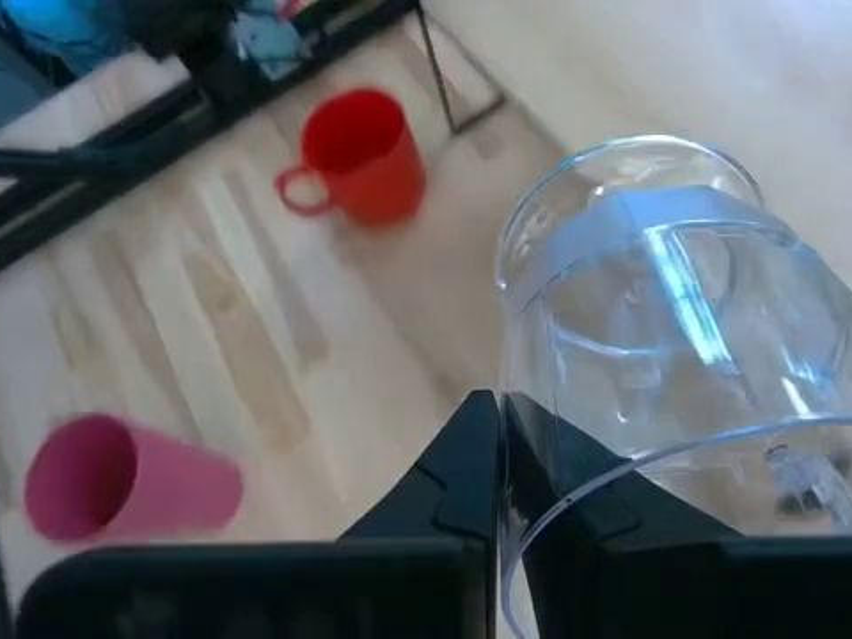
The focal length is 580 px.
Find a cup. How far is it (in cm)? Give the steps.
Position in the image: (100, 462)
Endpoints: (28, 480), (239, 470)
Apparent span = √((239 − 28)² + (480 − 470)²) = 211 px
True span ≈ 13.7 cm
Depth = focal length × true span / apparent span = 580 × 13.7 / 211 = 37.7 cm
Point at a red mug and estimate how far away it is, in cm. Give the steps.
Position in the image: (384, 189)
Endpoints: (325, 103), (365, 224)
Apparent span = √((365 − 325)² + (224 − 103)²) = 127 px
True span ≈ 10.0 cm
Depth = focal length × true span / apparent span = 580 × 10.0 / 127 = 45.7 cm
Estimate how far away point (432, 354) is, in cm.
46.3
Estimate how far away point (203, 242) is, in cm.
54.3
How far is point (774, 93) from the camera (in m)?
0.321
